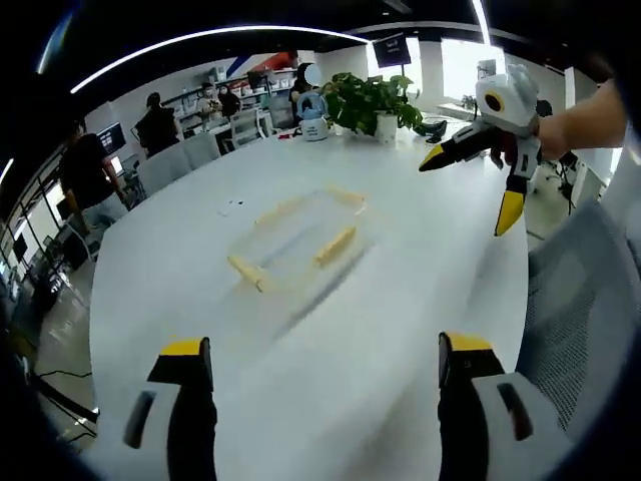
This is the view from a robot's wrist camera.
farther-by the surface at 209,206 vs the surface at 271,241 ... 14 centimeters.
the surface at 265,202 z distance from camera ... 46 centimeters.
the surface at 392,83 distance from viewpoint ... 60 centimeters.
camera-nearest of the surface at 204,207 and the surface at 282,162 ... The surface at 204,207.
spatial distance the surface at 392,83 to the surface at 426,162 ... 58 centimeters.
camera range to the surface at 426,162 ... 26 centimeters.
